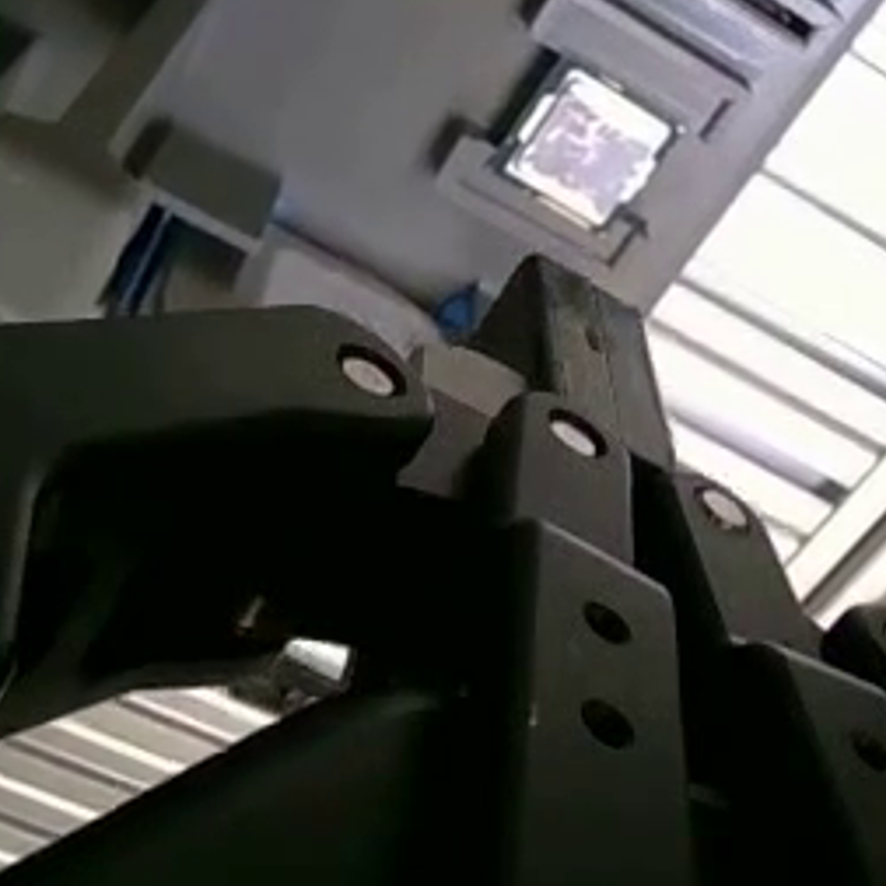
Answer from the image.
the square silver processor chip at (590, 145) measured width: 3.5 cm
distance camera to the square silver processor chip at (590, 145): 35.2 cm
